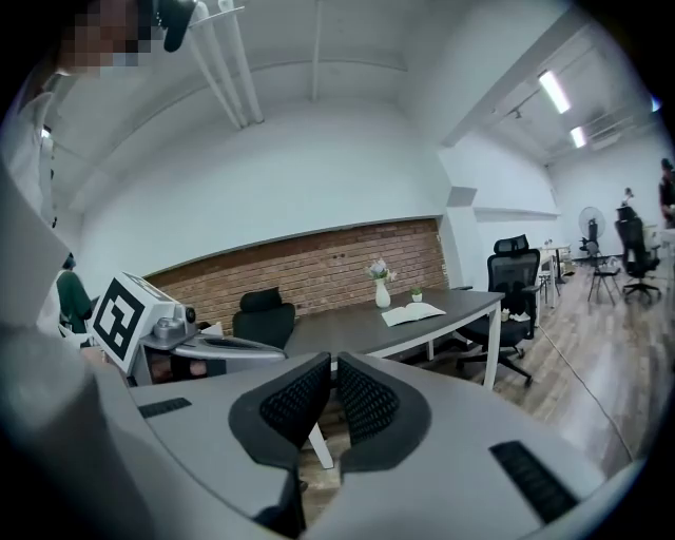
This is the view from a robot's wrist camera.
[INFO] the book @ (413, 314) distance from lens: 0.73 m
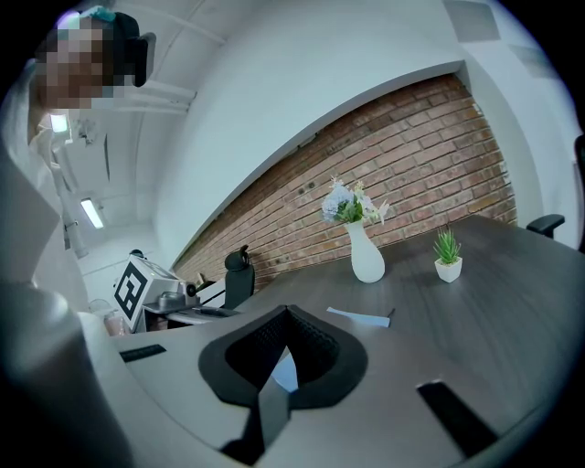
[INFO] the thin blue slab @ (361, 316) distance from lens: 0.28 m
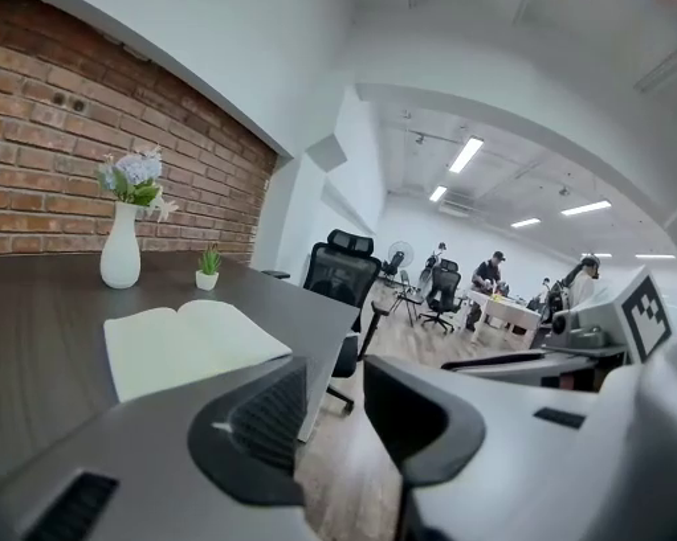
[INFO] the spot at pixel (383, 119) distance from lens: 2.70 m
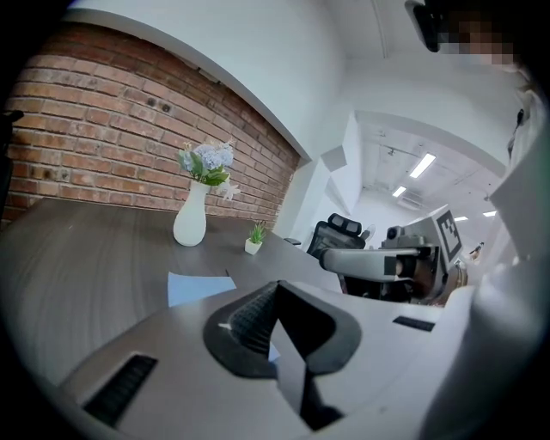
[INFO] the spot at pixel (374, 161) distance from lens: 3.07 m
